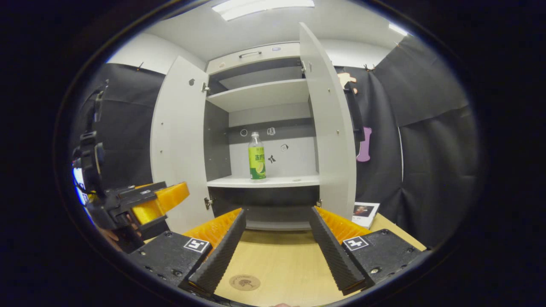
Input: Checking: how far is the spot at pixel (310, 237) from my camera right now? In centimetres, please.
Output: Maybe 51.1 centimetres.
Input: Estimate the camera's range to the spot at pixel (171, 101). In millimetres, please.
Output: It's about 310 millimetres away.
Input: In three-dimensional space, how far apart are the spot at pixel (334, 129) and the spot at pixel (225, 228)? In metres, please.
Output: About 0.258 metres, straight-line.
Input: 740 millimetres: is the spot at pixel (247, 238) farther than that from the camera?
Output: Nope.
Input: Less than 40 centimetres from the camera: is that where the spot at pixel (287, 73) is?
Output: Nope.
